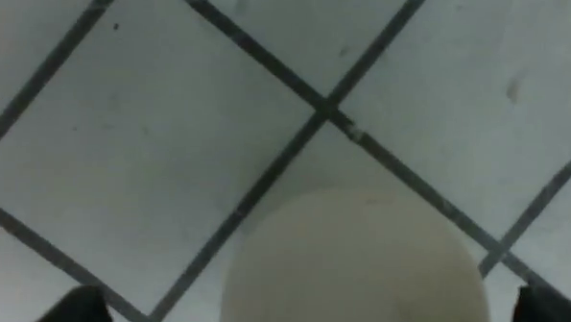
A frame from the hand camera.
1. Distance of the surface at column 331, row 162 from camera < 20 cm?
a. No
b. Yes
b. Yes
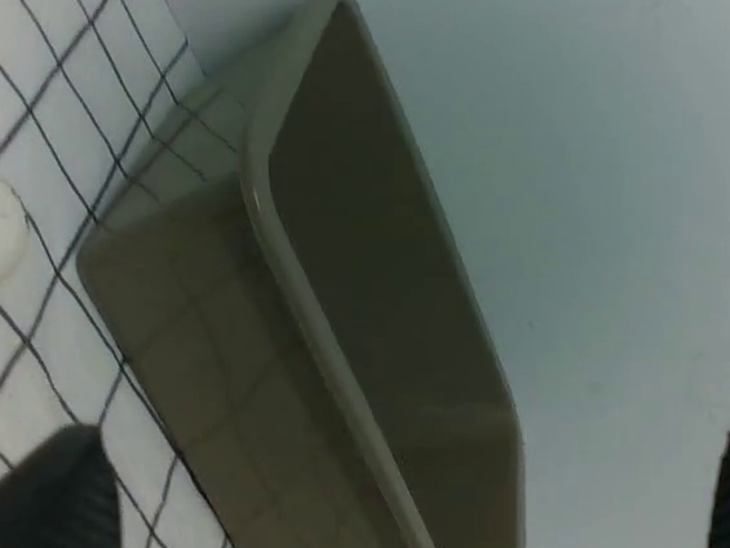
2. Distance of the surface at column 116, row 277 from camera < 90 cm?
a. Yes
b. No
a. Yes
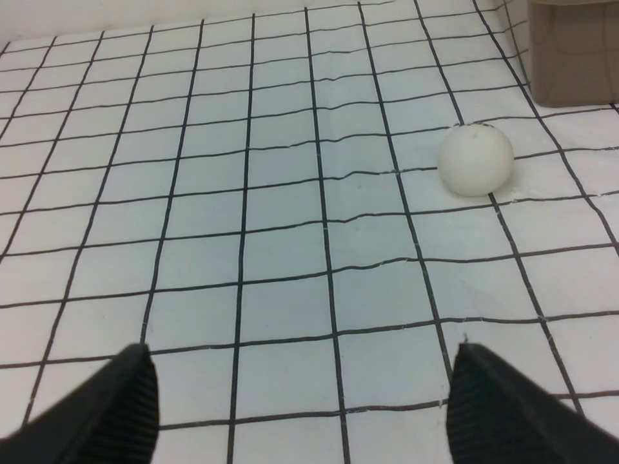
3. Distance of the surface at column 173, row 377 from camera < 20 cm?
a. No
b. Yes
a. No
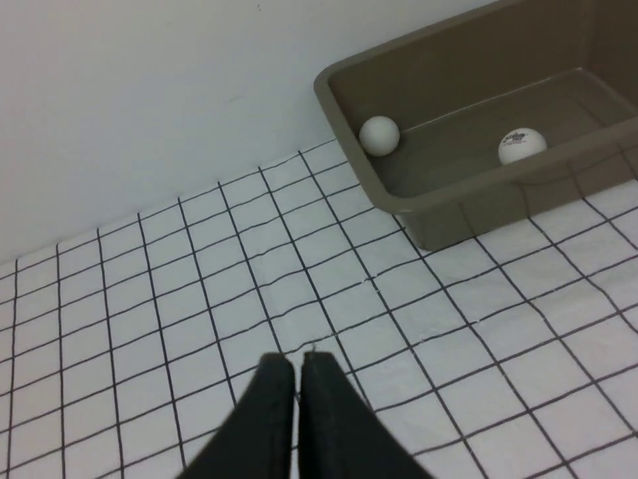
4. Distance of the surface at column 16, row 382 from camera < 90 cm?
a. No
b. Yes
b. Yes
